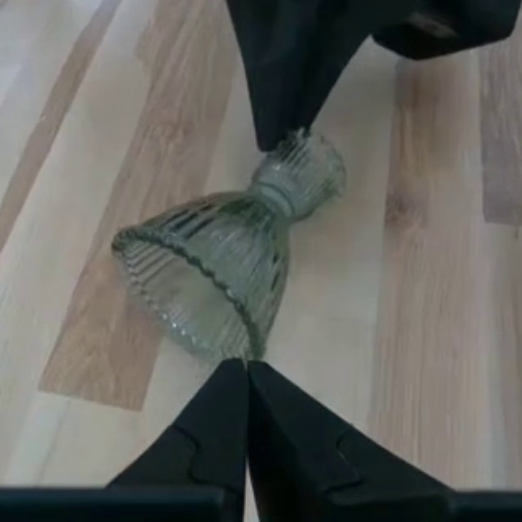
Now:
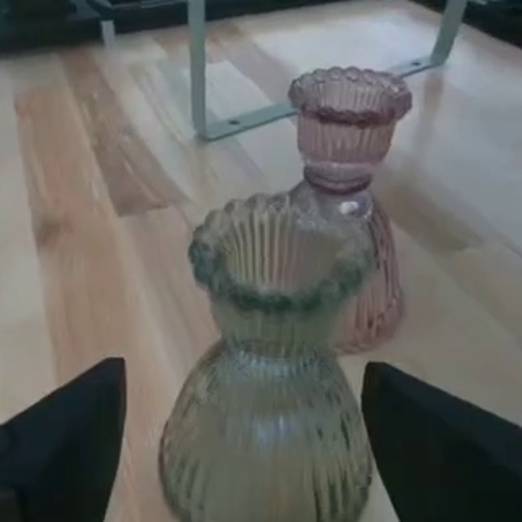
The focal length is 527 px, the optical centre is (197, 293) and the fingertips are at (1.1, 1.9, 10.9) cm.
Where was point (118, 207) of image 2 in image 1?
[489, 207]
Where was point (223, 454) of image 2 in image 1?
out of view
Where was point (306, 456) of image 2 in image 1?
out of view
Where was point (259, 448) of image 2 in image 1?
out of view
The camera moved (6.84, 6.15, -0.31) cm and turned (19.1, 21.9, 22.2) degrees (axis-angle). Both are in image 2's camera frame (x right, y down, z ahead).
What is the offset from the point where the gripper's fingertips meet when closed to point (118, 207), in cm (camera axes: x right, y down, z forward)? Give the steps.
Same point in image 1: (489, 207)
Lens distortion: small
Without the rotation = (489, 207) rotated by (-19.1, -21.9, -22.2) degrees = (248, 327)
Disparity in x = 248 − 118 = 130 px
Pixels from centre = 248 − 197 = 51 px
Depth = (focal length × move right − pixels from centre × move ahead) ÷ disparity = (527 × 6.84 − 51 × (-0.31)) ÷ 130 = (3604.68 − (-15.81)) ÷ 130 = 3620.49 ÷ 130 = 27.8 cm
Right of the camera = (x − centre x) × depth ÷ focal length = (118 − 197) × 27.8 ÷ 527 = -4.2 cm
Down from the camera = (y − centre y) × depth ÷ focal length = (207 − 293) × 27.8 ÷ 527 = -4.5 cm
From the fingertips = (right, down, depth) − fingertips = (-4.2, -4.5, 27.8) − (1.1, 1.9, 10.9) = (-5.3, -6.4, 16.9) cm
Would the fingertips close on that exact spot? no
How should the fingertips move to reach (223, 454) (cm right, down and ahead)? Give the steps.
Same point in image 1: out of view, so can't triangulate
Depth by eye ≈ 13.9 cm
Right of the camera = (x − centre x) × depth ÷ focal length = (223 − 197) × 13.9 ÷ 527 = 0.7 cm
Down from the camera = (y − centre y) × depth ÷ focal length = (454 − 293) × 13.9 ÷ 527 = 4.2 cm
From the fingertips = (right, down, depth) − fingertips = (0.7, 4.2, 13.9) − (1.1, 1.9, 10.9) = (-0.4, 2.3, 3.0) cm
Would the fingertips close on that exact spot? no
